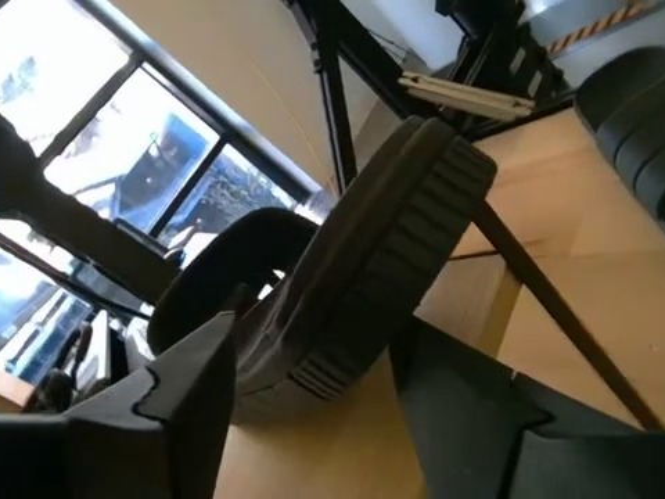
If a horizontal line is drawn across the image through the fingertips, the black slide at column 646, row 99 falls above it.
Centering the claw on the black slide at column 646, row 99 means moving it 226 mm right and 52 mm up.
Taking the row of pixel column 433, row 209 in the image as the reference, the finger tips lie below it.
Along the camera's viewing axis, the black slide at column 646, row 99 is 283 mm out.
